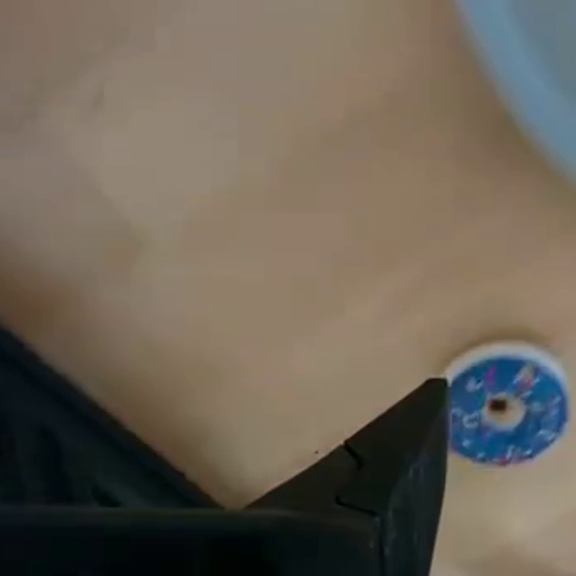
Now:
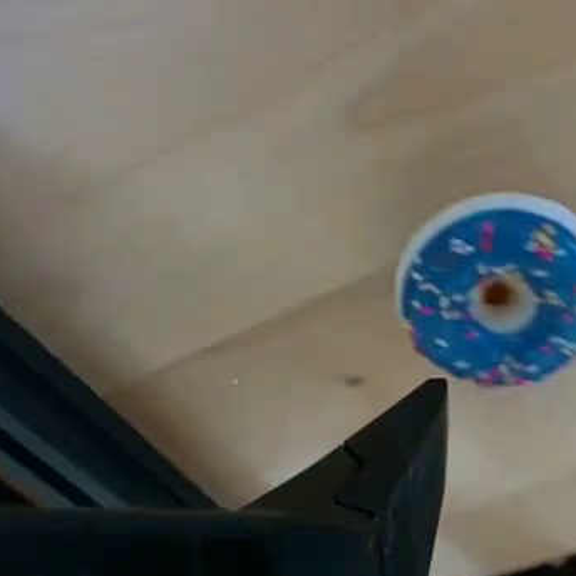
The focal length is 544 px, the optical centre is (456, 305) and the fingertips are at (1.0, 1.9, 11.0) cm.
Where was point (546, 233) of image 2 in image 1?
[528, 369]
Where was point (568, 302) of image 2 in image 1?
[545, 407]
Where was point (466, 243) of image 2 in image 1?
[478, 379]
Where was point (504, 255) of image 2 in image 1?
[503, 385]
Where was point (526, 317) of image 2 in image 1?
[519, 418]
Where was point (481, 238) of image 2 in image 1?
[487, 376]
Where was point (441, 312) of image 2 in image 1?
[464, 424]
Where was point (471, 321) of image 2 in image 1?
[484, 426]
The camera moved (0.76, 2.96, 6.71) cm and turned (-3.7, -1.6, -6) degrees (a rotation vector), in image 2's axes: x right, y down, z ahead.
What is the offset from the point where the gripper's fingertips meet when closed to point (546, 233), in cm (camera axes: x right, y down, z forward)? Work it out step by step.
In image 1: (528, 369)
Lens distortion: small
With the camera's turn undone = (528, 369) rotated by (3.7, 1.6, 6) degrees = (538, 342)
Disparity in y = 342 − 233 = 109 px
Pixels from centre = 342 − 305 = 37 px
Depth = (focal length × move down − pixels from centre × move ahead) / disparity = (544 × 2.96 − 37 × 6.71) / 109 = (1610.24 − 248.27) / 109 = 1361.97 / 109 = 12.5 cm
Right of the camera = (x − centre x) × depth / focal length = (546 − 456) × 12.5 / 544 = 2.1 cm
Down from the camera = (y − centre y) × depth / focal length = (233 − 305) × 12.5 / 544 = -1.7 cm
Offset = (right, down, depth) − fingertips = (2.1, -1.7, 12.5) − (1.0, 1.9, 11.0) = (1.1, -3.6, 1.5) cm
Is that point where the fingertips would close? no
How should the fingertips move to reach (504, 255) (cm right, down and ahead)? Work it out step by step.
In image 1: (503, 385)
Lens distortion: small
With the camera's turn undone = (503, 385) rotated by (3.7, 1.6, 6) degrees = (511, 355)
Disparity in y = 355 − 255 = 100 px
Pixels from centre = 355 − 305 = 50 px
Depth = (focal length × move down − pixels from centre × move ahead) / disparity = (544 × 2.96 − 50 × 6.71) / 100 = (1610.24 − 335.5) / 100 = 1274.74 / 100 = 12.7 cm
Right of the camera = (x − centre x) × depth / focal length = (504 − 456) × 12.7 / 544 = 1.1 cm
Down from the camera = (y − centre y) × depth / focal length = (255 − 305) × 12.7 / 544 = -1.2 cm
Offset = (right, down, depth) − fingertips = (1.1, -1.2, 12.7) − (1.0, 1.9, 11.0) = (0.1, -3.1, 1.7) cm
Is that point where the fingertips would close? no
